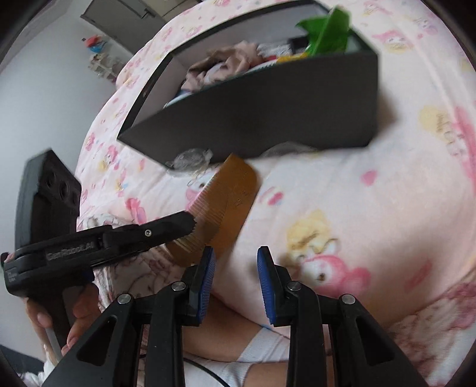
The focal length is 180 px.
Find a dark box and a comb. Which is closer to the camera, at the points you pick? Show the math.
Dark box: pixel (319, 102), depth ≈ 11.8 cm
Comb: pixel (220, 208), depth ≈ 16.6 cm
Compare the depths: 11.8 < 16.6
Closer to the camera: dark box
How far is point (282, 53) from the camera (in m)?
0.195
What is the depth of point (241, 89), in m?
0.122
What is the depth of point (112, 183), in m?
0.396
